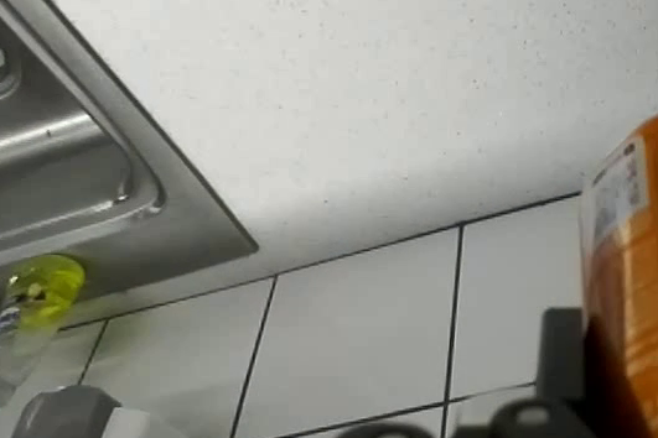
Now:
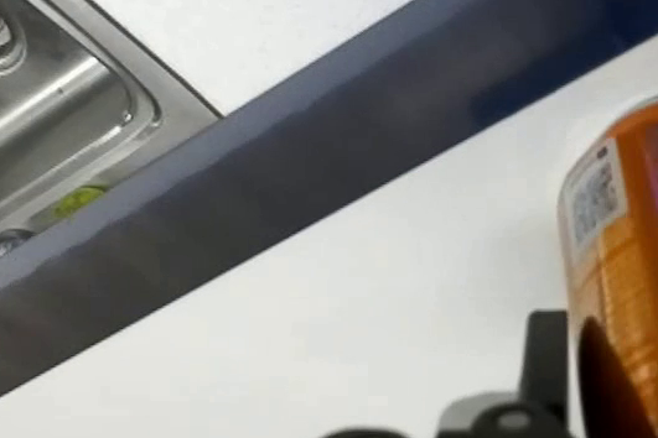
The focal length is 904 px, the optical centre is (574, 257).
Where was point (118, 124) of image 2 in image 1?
[110, 199]
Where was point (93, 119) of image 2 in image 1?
[81, 179]
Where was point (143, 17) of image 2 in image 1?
[172, 107]
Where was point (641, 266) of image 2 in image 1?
moved
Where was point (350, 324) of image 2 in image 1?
out of view
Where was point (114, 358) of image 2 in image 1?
out of view
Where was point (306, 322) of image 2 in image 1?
out of view
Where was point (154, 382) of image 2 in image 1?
out of view
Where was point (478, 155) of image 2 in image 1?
out of view
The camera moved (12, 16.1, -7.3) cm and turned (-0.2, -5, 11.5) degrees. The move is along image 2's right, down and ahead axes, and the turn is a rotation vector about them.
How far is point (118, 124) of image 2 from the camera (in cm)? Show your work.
In image 1: (110, 199)
Lens distortion: small
Corrected for the turn = (110, 199) rotated by (0.2, 5, -11.5) degrees = (203, 280)
Parallax in y = 280 - 124 = 156 px
Pixels from centre = 280 - 257 = 23 px
Depth = (focal length * move down - pixels from centre * move ahead) / parallax = (904 * 16.1 - 23 * (-7.3)) / 156 = (14554.4 - (-167.9)) / 156 = 14722.3 / 156 = 94.4 cm
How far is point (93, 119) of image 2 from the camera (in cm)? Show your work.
In image 1: (81, 179)
Lens distortion: small
Corrected for the turn = (81, 179) rotated by (0.2, 5, -11.5) degrees = (173, 267)
Parallax in y = 267 - 119 = 148 px
Pixels from centre = 267 - 257 = 10 px
Depth = (focal length * move down - pixels from centre * move ahead) / parallax = (904 * 16.1 - 10 * (-7.3)) / 148 = (14554.4 - (-73)) / 148 = 14627.4 / 148 = 98.8 cm
